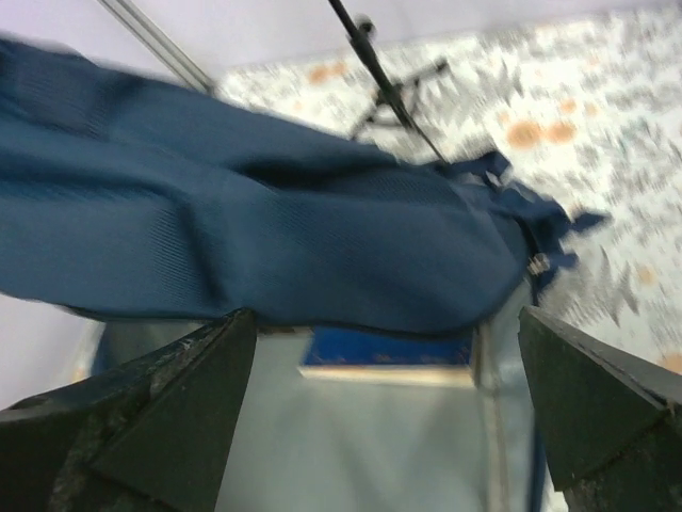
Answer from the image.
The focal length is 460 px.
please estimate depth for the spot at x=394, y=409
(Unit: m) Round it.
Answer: 0.44 m.
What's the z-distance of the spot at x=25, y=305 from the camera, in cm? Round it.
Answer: The spot at x=25, y=305 sits about 76 cm away.
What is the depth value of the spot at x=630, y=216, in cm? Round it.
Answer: Somewhere near 42 cm.
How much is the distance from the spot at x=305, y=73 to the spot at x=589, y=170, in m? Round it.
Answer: About 0.51 m.
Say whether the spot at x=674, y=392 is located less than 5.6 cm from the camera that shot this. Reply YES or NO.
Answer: NO
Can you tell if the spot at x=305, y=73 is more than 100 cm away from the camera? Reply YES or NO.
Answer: NO
